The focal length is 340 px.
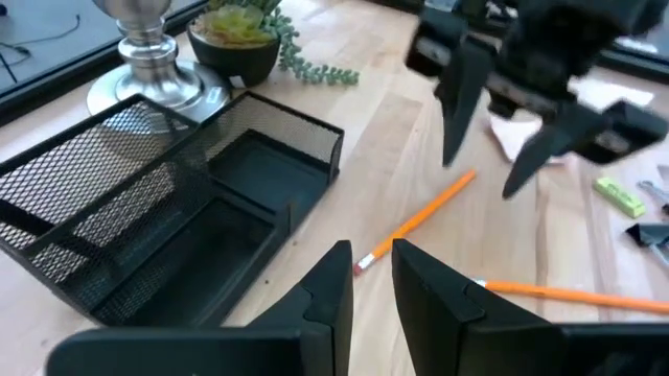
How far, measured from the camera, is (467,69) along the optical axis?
237mm

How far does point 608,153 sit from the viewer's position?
0.835ft

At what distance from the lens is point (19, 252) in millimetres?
140

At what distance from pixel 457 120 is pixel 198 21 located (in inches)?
11.61

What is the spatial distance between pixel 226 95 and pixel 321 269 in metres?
0.298

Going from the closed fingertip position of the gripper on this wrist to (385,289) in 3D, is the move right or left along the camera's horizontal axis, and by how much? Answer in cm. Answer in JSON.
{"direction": "right", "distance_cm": 2.5}

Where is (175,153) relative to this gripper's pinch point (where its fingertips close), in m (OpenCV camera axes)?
(-0.101, -0.041, 0.080)

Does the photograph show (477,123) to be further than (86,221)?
Yes

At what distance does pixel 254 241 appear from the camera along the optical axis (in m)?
0.254

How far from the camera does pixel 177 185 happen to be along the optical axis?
20.7 centimetres

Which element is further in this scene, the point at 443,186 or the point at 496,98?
the point at 443,186

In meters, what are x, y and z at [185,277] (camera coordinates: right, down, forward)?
(-0.105, 0.060, 0.233)

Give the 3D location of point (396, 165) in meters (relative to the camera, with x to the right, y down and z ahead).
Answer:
(0.060, -0.026, 0.341)

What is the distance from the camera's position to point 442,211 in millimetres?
307

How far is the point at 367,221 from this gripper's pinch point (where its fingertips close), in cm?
18.0

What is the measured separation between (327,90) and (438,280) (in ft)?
1.225

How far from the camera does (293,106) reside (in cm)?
38.8

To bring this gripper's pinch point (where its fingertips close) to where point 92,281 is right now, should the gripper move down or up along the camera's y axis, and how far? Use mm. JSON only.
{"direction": "down", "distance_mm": 30}

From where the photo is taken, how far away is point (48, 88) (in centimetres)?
33.8

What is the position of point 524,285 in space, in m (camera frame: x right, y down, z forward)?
(0.146, 0.074, 0.262)

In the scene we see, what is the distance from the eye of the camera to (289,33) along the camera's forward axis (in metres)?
0.398

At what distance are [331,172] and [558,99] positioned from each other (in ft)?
0.598

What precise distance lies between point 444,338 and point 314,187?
0.798 feet

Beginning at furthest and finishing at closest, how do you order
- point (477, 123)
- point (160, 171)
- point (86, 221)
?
point (477, 123), point (160, 171), point (86, 221)

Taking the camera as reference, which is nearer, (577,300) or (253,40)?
(577,300)

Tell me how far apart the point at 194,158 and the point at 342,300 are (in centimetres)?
16.8

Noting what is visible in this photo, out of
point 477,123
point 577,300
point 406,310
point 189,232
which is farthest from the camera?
point 477,123
